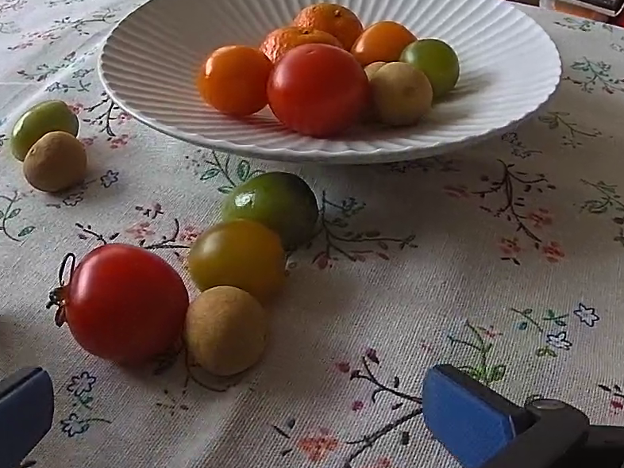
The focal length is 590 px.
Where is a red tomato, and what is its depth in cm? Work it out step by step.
Location: (319, 86)
Edges: (267, 90), (369, 90)
Apparent size = 369 - 267 = 102 px
True size ≈ 3.8 cm
Distance from the camera = focal length * true size / apparent size = 590 * 3.8 / 102 = 22.0 cm
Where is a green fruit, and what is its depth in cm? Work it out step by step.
Location: (279, 201)
Edges: (237, 186), (318, 225)
Apparent size = sqrt((318 - 237)^2 + (225 - 186)^2) = 90 px
True size ≈ 3.1 cm
Distance from the camera = focal length * true size / apparent size = 590 * 3.1 / 90 = 20.3 cm
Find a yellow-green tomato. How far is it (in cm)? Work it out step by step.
Location: (240, 255)
Edges: (190, 250), (285, 265)
Apparent size = sqrt((285 - 190)^2 + (265 - 250)^2) = 96 px
True size ≈ 3.1 cm
Distance from the camera = focal length * true size / apparent size = 590 * 3.1 / 96 = 19.1 cm
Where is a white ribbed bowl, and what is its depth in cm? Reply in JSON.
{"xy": [156, 51], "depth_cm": 27.1}
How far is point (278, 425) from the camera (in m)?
0.16
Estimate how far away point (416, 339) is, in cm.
17.0
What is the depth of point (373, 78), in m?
0.22
